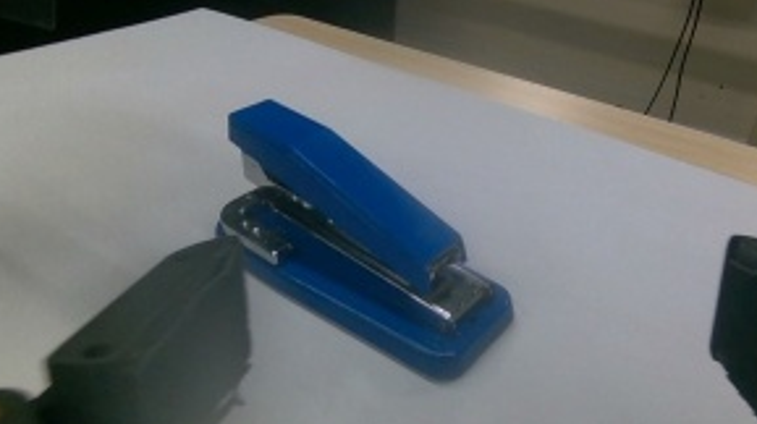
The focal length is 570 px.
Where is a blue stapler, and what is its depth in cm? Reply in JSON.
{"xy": [347, 242], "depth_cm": 22.2}
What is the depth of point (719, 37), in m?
1.246
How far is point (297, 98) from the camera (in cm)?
39.0
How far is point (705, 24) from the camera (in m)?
1.248
